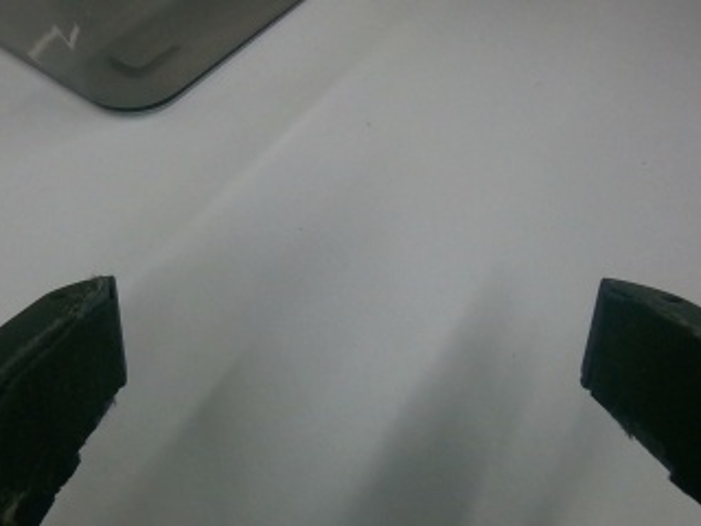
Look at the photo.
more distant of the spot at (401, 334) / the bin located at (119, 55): bin located at (119, 55)
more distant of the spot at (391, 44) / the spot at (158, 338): spot at (391, 44)
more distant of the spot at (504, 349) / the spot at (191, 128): spot at (191, 128)
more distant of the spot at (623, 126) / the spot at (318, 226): spot at (623, 126)
